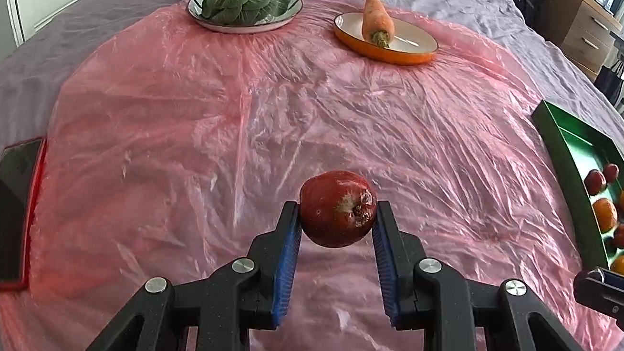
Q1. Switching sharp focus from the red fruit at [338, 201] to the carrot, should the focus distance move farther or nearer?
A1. farther

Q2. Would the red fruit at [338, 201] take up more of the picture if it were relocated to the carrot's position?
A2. no

